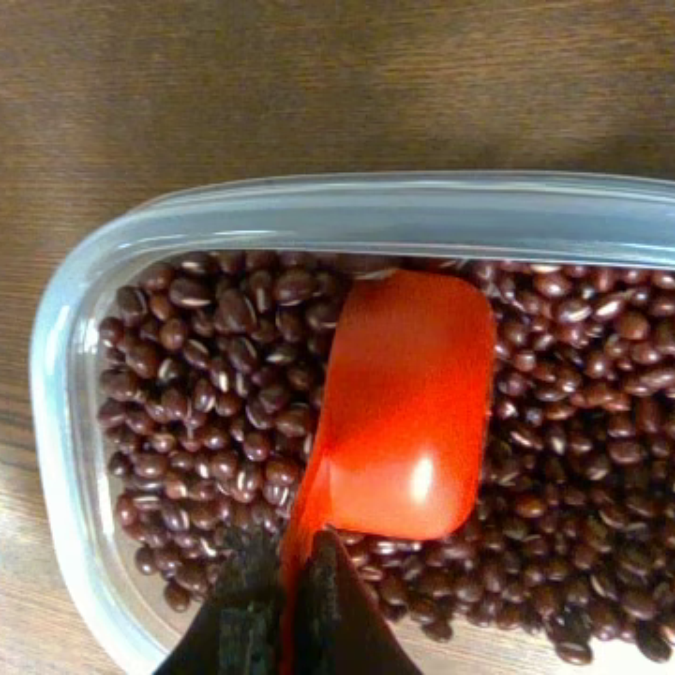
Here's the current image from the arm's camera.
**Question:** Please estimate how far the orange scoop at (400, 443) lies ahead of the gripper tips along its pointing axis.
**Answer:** about 0.019 m

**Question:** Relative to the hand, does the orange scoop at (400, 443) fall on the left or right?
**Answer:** right

